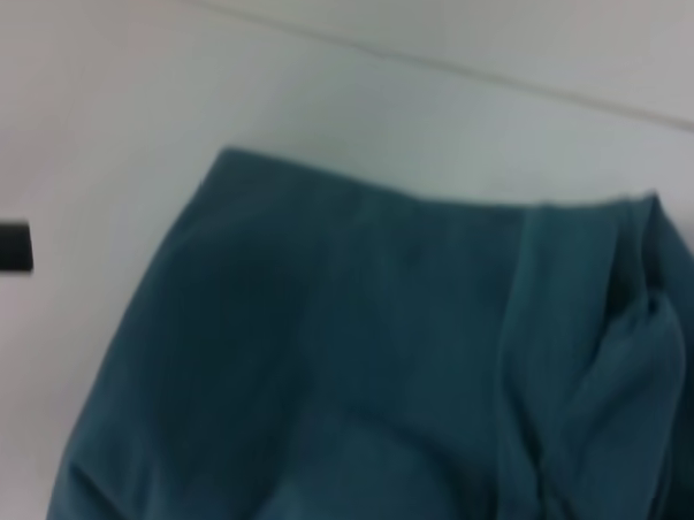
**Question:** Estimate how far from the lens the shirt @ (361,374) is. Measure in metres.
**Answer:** ~0.325 m

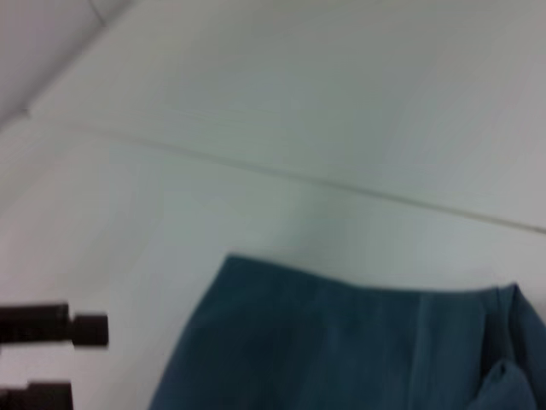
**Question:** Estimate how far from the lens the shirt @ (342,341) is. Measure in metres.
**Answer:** ~0.373 m

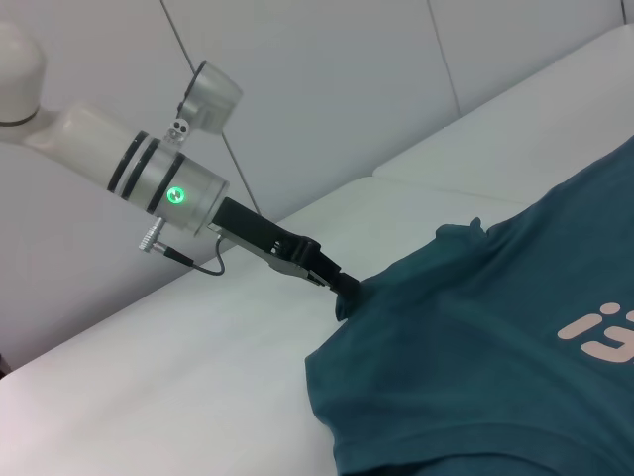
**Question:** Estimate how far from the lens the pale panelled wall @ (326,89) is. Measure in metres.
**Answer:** ~0.886 m

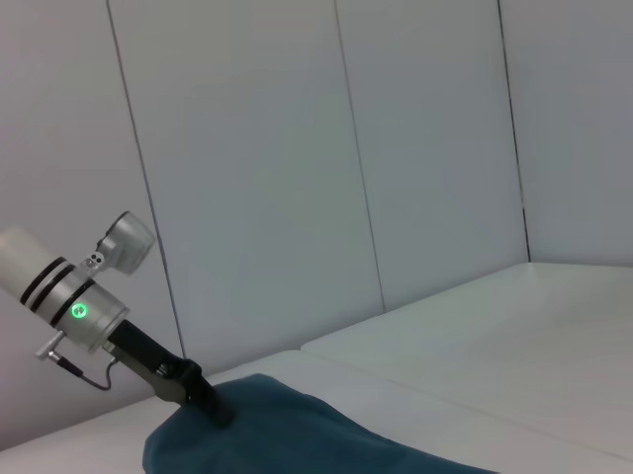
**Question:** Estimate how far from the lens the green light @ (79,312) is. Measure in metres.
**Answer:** ~0.538 m

